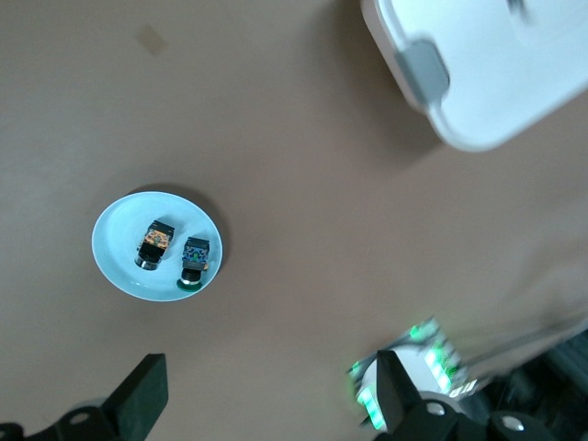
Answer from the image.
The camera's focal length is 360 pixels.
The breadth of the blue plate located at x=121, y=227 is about 18.5 cm.
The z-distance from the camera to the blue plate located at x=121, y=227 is 52.1 cm.
